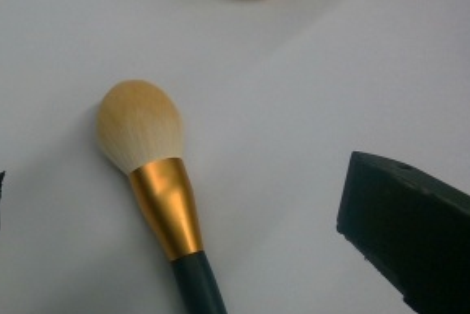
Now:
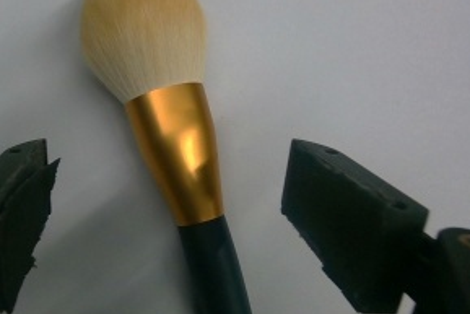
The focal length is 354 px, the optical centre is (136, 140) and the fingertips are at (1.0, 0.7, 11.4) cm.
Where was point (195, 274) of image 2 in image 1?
[186, 297]
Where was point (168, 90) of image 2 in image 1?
[158, 162]
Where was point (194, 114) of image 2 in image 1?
[177, 179]
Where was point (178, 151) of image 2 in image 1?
[167, 204]
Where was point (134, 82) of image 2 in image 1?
[134, 158]
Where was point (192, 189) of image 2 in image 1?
[179, 231]
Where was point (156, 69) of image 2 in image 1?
[149, 149]
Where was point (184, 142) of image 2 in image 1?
[172, 197]
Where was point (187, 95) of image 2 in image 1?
[171, 165]
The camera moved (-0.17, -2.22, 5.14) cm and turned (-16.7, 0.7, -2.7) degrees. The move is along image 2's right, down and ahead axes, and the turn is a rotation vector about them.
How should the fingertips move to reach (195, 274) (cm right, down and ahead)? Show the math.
In image 1: (186, 297)
Lens distortion: small
Corrected for the turn = (186, 297) rotated by (16.7, -0.7, 2.7) degrees = (173, 187)
Parallax in y = 187 − 274 = -87 px
Pixels from centre = 187 − 140 = 47 px
Depth = (focal length × move down − pixels from centre × move ahead) / parallax = (354 × (-2.22) − 47 × 5.14) / (-87) = (-785.88 − 241.58) / (-87) = -1027.46 / (-87) = 11.8 cm
Right of the camera = (x − centre x) × depth / focal length = (195 − 136) × 11.8 / 354 = 2.0 cm
Down from the camera = (y − centre y) × depth / focal length = (274 − 140) × 11.8 / 354 = 4.5 cm
Offset = (right, down, depth) − fingertips = (2.0, 4.5, 11.8) − (1.0, 0.7, 11.4) = (1.0, 3.8, 0.4) cm
If I closed now, would that point be between the fingertips? no
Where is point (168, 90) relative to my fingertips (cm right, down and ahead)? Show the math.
In image 1: (158, 162)
Lens distortion: small
Corrected for the turn = (158, 162) rotated by (16.7, -0.7, 2.7) degrees = (156, 58)
Parallax in y = 58 − 90 = -32 px
Pixels from centre = 58 − 140 = -82 px
Depth = (focal length × move down − pixels from centre × move ahead) / parallax = (354 × (-2.22) − (-82) × 5.14) / (-32) = (-785.88 − (-421.48)) / (-32) = -364.4 / (-32) = 11.4 cm
Right of the camera = (x − centre x) × depth / focal length = (168 − 136) × 11.4 / 354 = 1.0 cm
Down from the camera = (y − centre y) × depth / focal length = (90 − 140) × 11.4 / 354 = -1.6 cm
Offset = (right, down, depth) − fingertips = (1.0, -1.6, 11.4) − (1.0, 0.7, 11.4) = (0.0, -2.3, 0.0) cm
If I closed now, would that point be between the fingertips? no
